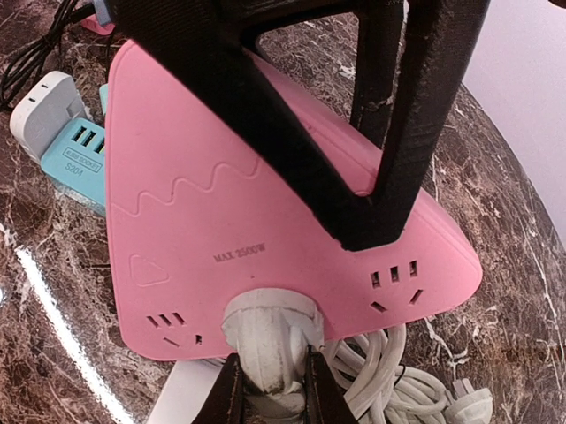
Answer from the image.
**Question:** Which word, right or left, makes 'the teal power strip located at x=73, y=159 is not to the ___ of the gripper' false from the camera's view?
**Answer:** left

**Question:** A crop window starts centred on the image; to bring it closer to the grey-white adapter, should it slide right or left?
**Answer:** left

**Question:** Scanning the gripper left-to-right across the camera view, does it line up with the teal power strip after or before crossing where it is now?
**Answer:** before

